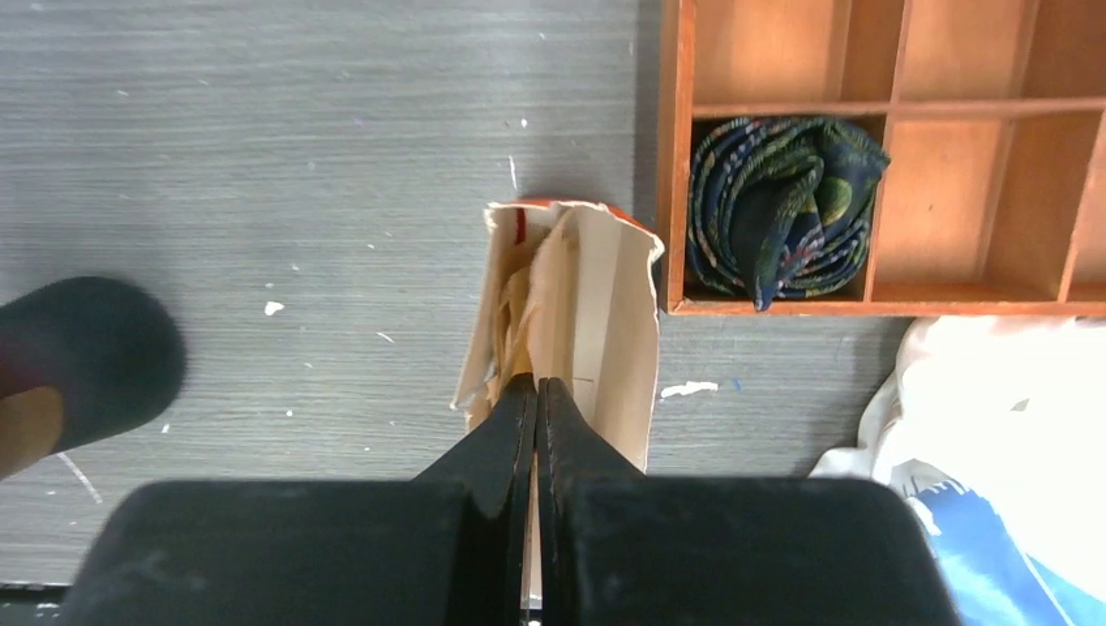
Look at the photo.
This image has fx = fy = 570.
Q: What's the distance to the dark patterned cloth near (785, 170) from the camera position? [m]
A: 0.223 metres.
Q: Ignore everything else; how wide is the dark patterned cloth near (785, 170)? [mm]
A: 71 millimetres.
